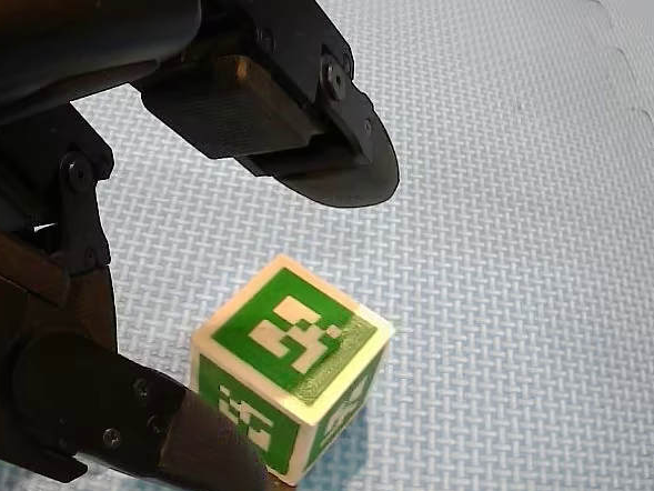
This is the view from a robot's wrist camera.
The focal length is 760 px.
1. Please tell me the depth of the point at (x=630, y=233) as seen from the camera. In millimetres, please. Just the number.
271
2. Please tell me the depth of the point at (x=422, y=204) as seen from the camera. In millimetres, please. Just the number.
258
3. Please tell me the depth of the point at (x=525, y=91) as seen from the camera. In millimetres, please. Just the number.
326
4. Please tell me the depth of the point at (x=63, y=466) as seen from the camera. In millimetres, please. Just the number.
97
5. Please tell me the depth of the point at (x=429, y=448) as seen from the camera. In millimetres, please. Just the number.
192
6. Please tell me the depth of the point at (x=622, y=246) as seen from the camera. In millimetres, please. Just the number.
265
